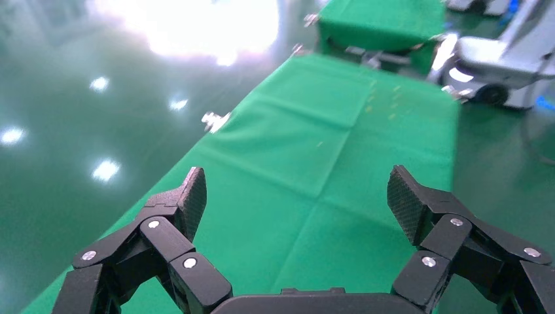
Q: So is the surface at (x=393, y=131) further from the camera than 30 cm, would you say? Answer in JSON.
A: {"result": true}
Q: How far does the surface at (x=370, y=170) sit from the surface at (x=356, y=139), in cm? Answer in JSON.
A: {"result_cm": 10.6}
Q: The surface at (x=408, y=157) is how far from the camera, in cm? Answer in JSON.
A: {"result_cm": 71.9}
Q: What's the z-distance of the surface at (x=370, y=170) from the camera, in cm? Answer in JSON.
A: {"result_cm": 68.2}
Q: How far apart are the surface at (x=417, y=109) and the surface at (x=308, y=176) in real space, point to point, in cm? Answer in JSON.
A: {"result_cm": 45.2}
